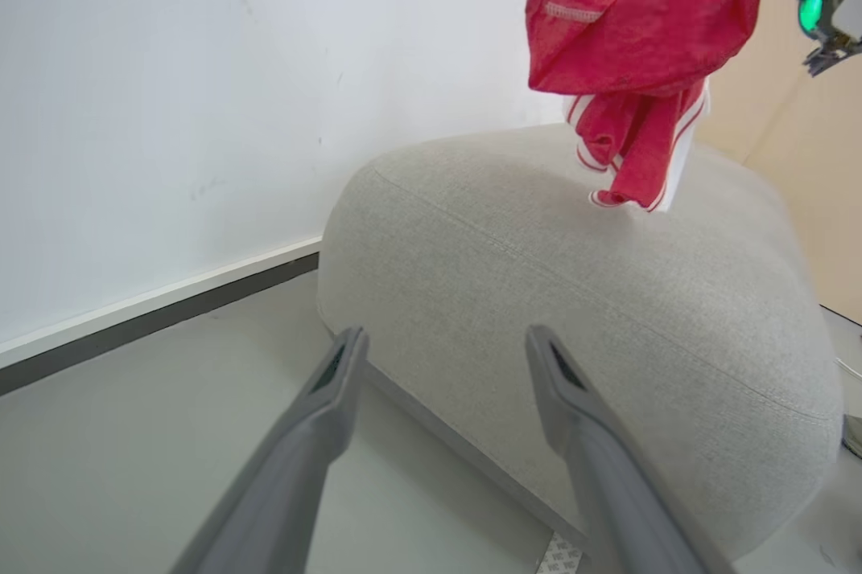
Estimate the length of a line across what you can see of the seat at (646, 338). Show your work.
Actual size ≈ 53.0 cm
Endpoints: (318, 272), (834, 376)
Size in pixels = sqrt((834 - 318)^2 + (376 - 272)^2) = 526 px
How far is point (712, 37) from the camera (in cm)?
23.5
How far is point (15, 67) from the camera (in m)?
0.32
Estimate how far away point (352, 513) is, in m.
0.46
